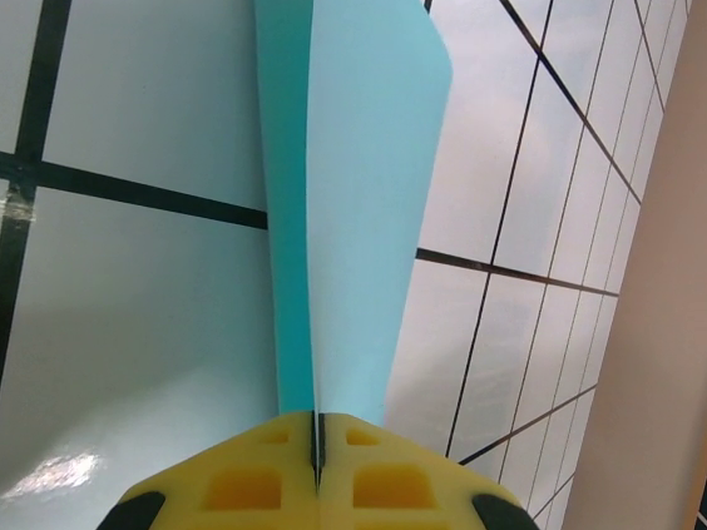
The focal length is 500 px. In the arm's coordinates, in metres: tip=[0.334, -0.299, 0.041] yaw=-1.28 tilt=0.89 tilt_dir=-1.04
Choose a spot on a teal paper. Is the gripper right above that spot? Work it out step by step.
Teal paper: pixel (379, 78)
Where the gripper would land: (212, 383)
Offset right in the image ≈ 0.057 m
Offset up in the image ≈ 0.069 m
Image right, in the arm's axes = (cos(yaw), sin(yaw)) = (cos(-1.28), sin(-1.28)) = (0.287, -0.958)
Image up, in the arm's axes = (-sin(yaw), cos(yaw)) = (0.958, 0.287)
Move = offset right × image right + offset up × image up = 0.057 × (0.287, -0.958) + 0.069 × (0.958, 0.287) = (0.082, -0.035) m
Target = tip + move = (0.334, -0.299) + (0.082, -0.035) = (0.416, -0.334) m
Distance to move = √(0.082² + (-0.035)²) = 0.089 m
Lined up (within 0.02 m)? 0.089 ≥ 0.02, so no
